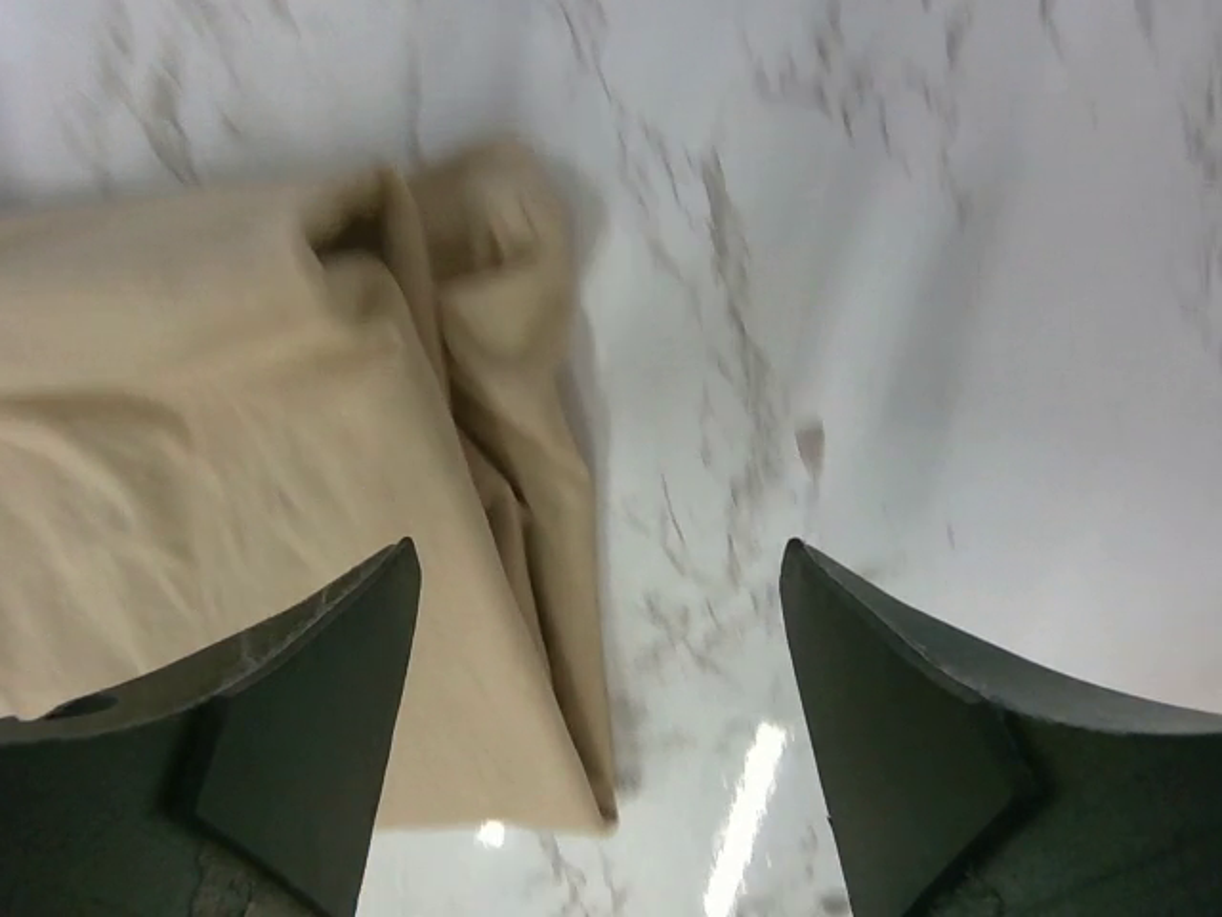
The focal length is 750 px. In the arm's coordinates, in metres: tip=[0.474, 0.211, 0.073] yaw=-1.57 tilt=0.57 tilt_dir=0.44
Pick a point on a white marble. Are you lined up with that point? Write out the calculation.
White marble: pixel (902, 239)
Going straight down, the gripper lands at: (653, 467)
Error right in the picture ≈ 0.055 m
Error up in the picture ≈ 0.060 m
Picture right, in the arm's axes = (cos(yaw), sin(yaw)) = (cos(-1.57), sin(-1.57)) = (0.001, -1.000)
Picture up, in the arm's axes = (-sin(yaw), cos(yaw)) = (1.000, 0.001)
Move = error right * picture right + error up * picture up = 0.055 * (0.001, -1.000) + 0.060 * (1.000, 0.001) = (0.060, -0.055) m
Goal = tip + move = (0.474, 0.211) + (0.060, -0.055) = (0.534, 0.156) m
Length of the move = sqrt(0.060^2 + (-0.055)^2) = 0.081 m
Lined up (within 0.02 m)? 0.081 >= 0.02, so no
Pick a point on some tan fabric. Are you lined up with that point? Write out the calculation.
Tan fabric: pixel (264, 383)
Going straight down, the gripper lands at: (653, 467)
Error right in the picture ≈ -0.093 m
Error up in the picture ≈ 0.025 m
Picture right, in the arm's axes = (cos(yaw), sin(yaw)) = (cos(-1.57), sin(-1.57)) = (0.001, -1.000)
Picture up, in the arm's axes = (-sin(yaw), cos(yaw)) = (1.000, 0.001)
Move = error right * picture right + error up * picture up = -0.093 * (0.001, -1.000) + 0.025 * (1.000, 0.001) = (0.025, 0.093) m
Goal = tip + move = (0.474, 0.211) + (0.025, 0.093) = (0.499, 0.304) m
Length of the move = sqrt(0.025^2 + 0.093^2) = 0.096 m
Lined up (within 0.02 m)? 0.096 >= 0.02, so no
